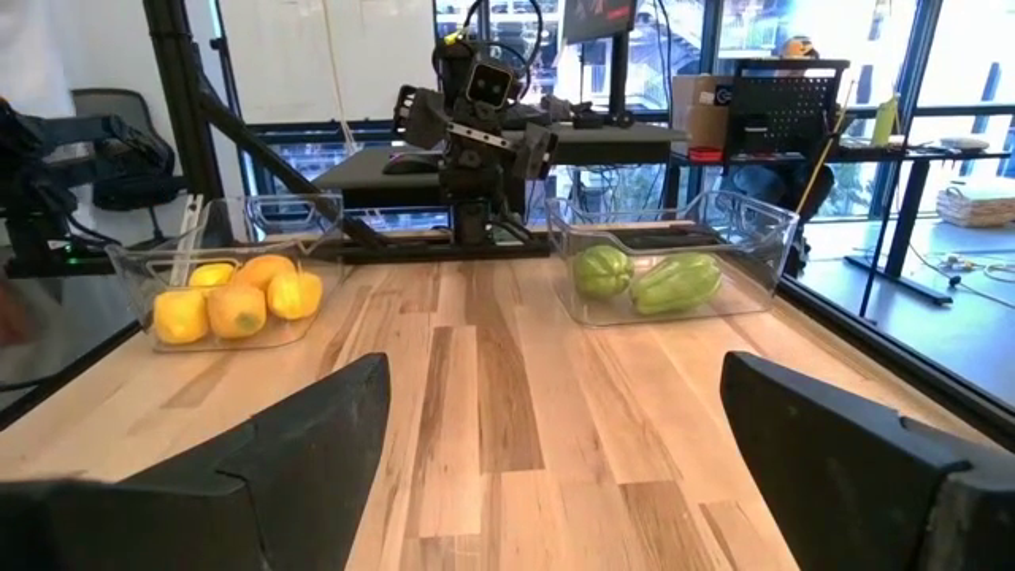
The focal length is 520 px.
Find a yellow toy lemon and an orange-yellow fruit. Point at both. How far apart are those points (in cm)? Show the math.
Yellow toy lemon: pixel (178, 311), depth: about 49.5 cm
Orange-yellow fruit: pixel (238, 311), depth: about 50.5 cm
Offset across the image: about 5.4 cm
Depth offset = 50.5 - 49.5 = 1.0 cm
Total distance = sqrt(offset across the image^2 + depth offset^2) = sqrt(5.4^2 + 1.0^2) = 5.5 cm
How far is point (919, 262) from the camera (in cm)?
319.9
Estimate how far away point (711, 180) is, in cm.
234.6
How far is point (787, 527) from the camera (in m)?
0.09
